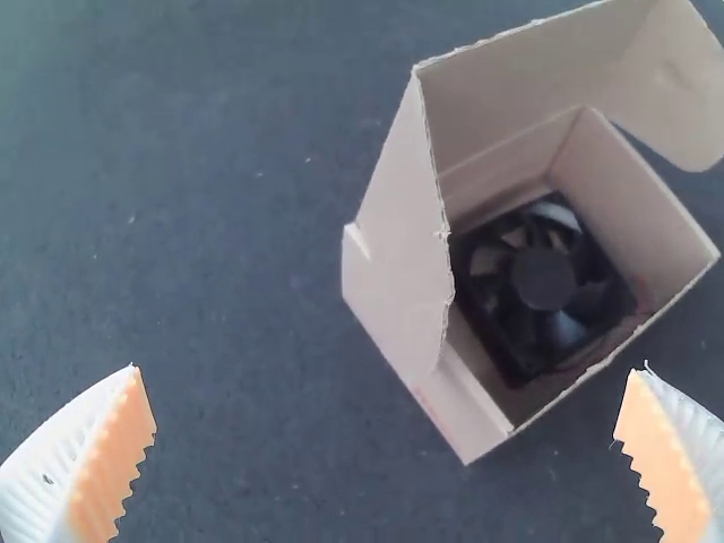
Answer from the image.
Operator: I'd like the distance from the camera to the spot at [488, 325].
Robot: 35.8 cm
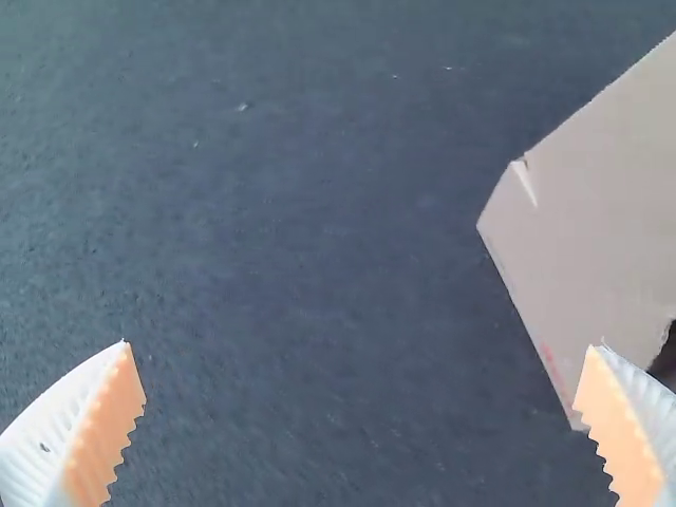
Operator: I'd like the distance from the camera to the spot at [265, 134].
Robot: 33.0 cm
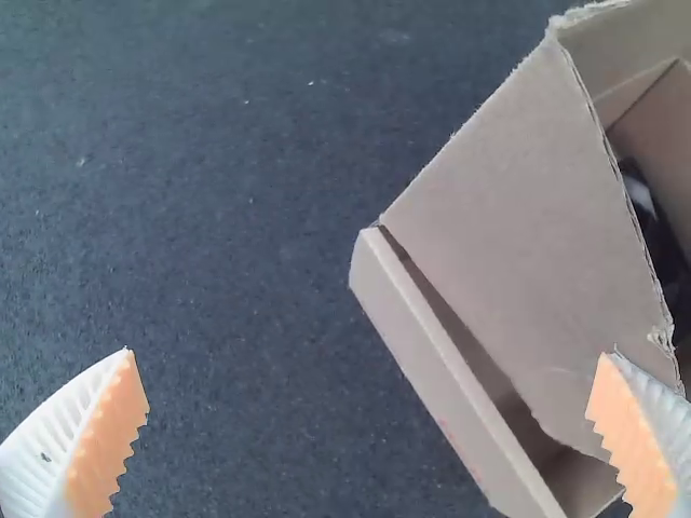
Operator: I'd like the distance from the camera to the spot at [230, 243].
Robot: 27.3 cm
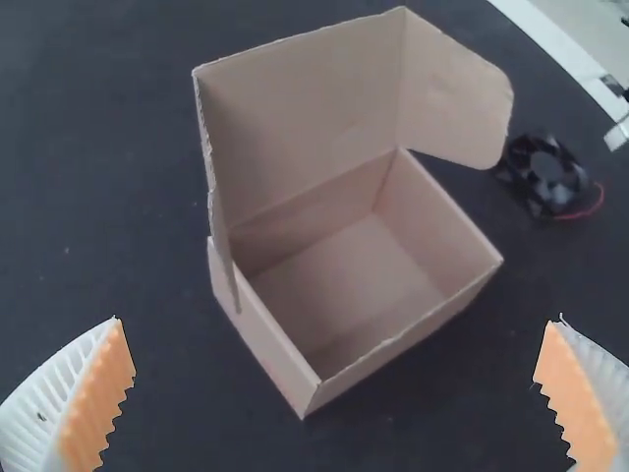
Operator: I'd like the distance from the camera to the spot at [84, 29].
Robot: 58.9 cm
